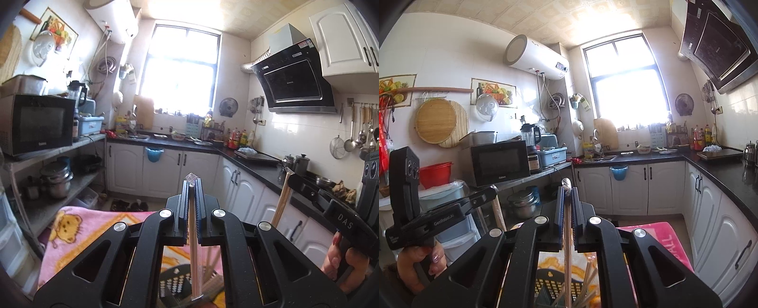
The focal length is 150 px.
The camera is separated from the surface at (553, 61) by 1.53 m.
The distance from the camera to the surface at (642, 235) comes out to 0.06 m.
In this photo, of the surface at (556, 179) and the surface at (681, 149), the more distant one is the surface at (556, 179).
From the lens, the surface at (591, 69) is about 2.11 m away.
